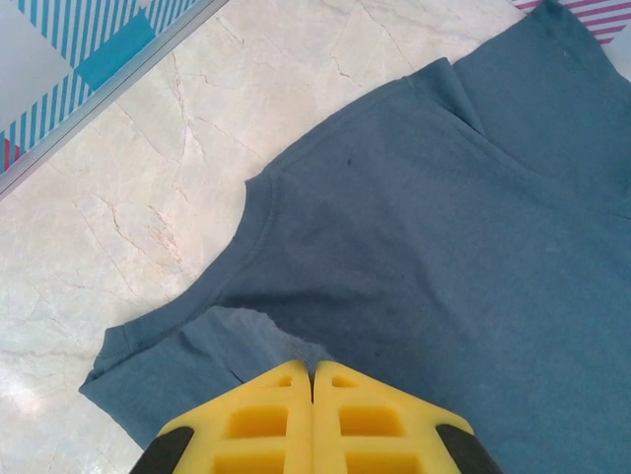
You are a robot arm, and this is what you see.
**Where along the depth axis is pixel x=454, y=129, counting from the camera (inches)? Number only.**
12

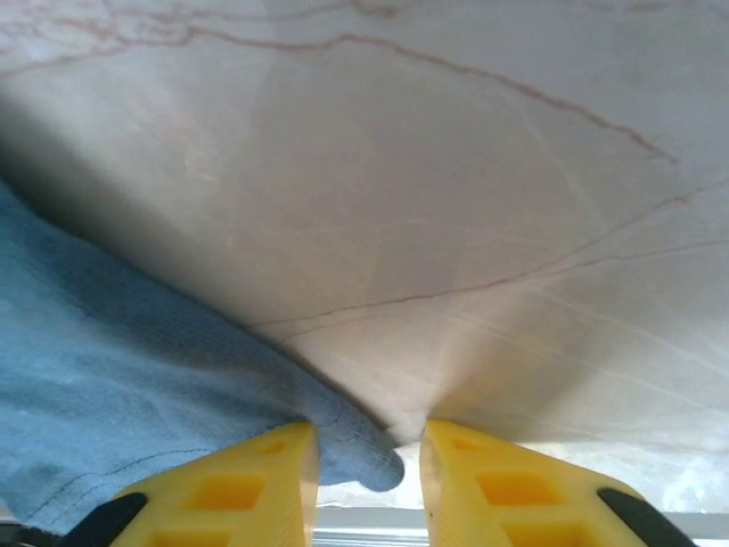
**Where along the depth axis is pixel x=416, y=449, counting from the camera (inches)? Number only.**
4

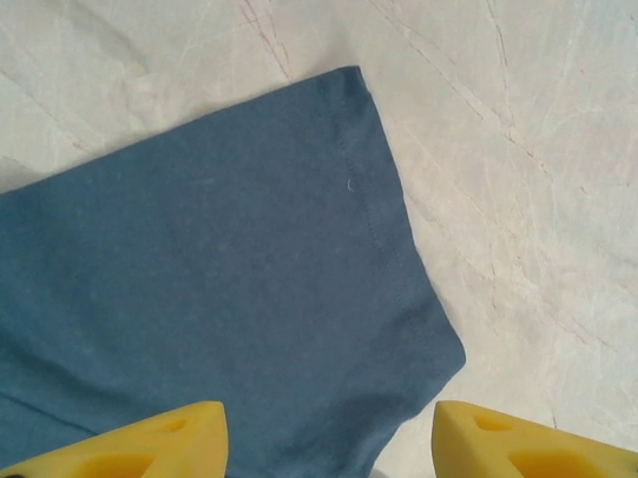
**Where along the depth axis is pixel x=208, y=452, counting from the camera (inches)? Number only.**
3

